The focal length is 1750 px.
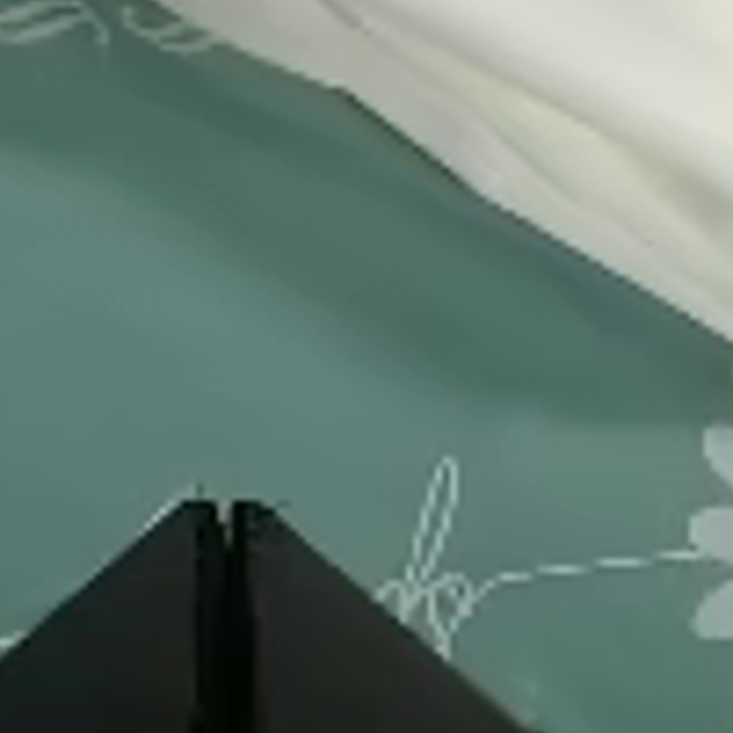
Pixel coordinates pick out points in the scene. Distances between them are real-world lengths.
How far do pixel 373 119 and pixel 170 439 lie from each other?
0.262 feet

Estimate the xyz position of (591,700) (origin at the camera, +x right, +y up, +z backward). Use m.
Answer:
(0.050, -0.074, -0.394)

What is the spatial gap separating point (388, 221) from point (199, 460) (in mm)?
65

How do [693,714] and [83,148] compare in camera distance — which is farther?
[693,714]

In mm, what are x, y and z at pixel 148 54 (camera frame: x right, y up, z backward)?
(-41, 59, -328)

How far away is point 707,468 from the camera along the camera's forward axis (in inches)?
16.28

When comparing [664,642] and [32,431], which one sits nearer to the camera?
[32,431]

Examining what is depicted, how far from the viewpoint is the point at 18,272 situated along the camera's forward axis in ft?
1.026

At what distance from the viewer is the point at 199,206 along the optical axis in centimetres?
33.4

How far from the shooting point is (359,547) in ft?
1.171

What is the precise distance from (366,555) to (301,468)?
2.4 centimetres

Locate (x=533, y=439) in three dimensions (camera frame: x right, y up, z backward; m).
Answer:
(0.036, -0.016, -0.383)

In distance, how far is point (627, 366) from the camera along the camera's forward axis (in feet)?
1.308

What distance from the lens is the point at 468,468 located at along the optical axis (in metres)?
0.373

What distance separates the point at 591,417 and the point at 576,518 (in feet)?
0.075

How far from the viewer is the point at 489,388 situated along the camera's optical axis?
376 mm

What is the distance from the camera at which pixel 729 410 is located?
1.369 feet

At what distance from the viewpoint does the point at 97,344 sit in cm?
32.2

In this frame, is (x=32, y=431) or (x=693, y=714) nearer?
(x=32, y=431)

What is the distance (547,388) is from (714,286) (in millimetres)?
42

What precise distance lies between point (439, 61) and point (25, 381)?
0.103 meters
